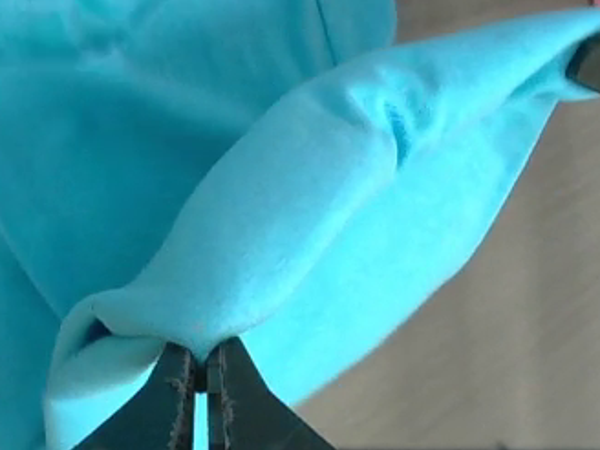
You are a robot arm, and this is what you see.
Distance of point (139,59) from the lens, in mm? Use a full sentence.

From the viewpoint of this photo, point (139,59) is 260 mm away.

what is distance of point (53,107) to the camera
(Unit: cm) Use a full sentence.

The depth of point (53,107) is 23.8 cm.

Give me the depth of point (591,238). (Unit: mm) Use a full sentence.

Point (591,238) sits 547 mm from the camera.

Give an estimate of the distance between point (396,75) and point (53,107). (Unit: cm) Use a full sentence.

Point (396,75) and point (53,107) sit about 11.5 cm from each other.

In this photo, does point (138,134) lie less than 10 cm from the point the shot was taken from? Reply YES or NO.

NO.

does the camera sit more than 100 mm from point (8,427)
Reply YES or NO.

YES.

